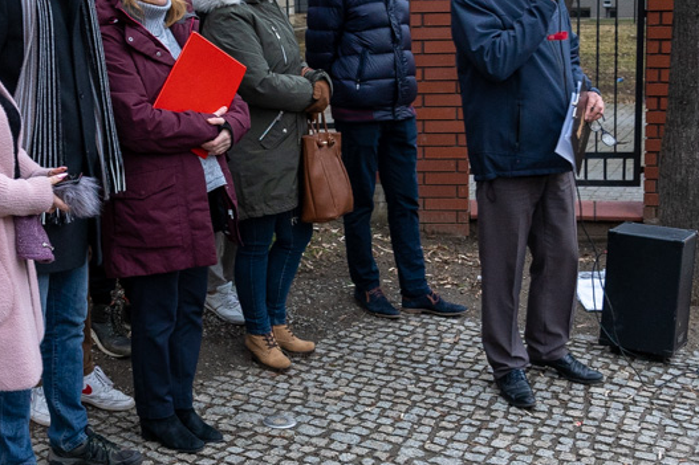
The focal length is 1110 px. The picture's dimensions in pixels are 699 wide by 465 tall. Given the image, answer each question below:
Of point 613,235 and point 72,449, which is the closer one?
point 72,449

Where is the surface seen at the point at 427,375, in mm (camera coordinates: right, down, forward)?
(344, 634, 4967)

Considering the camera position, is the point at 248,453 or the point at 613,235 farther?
the point at 613,235

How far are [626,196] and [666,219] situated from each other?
2729 millimetres

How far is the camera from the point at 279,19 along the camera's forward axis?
4773 mm

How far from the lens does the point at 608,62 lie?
12209mm

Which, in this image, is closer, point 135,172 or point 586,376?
point 135,172

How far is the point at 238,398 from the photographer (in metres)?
4.66

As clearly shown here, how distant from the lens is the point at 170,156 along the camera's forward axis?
387 centimetres

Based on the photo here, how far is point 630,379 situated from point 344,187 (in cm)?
150

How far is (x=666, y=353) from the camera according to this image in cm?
513

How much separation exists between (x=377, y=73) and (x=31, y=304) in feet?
8.96

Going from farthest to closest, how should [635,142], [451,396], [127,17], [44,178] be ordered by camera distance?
[635,142], [451,396], [127,17], [44,178]

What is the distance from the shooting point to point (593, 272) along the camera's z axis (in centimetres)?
608

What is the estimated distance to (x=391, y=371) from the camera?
5.01m

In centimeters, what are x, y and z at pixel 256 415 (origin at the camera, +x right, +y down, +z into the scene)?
(-37, 74, 447)

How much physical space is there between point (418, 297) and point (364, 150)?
853 millimetres

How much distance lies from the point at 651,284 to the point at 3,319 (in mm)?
3202

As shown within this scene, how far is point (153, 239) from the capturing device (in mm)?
3819

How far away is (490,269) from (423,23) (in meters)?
2.66

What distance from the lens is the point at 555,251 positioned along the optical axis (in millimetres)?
4853

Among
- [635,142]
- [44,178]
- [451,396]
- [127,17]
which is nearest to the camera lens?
[44,178]

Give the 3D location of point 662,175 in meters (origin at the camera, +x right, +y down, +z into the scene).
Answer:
(1.64, -0.30, 5.94)
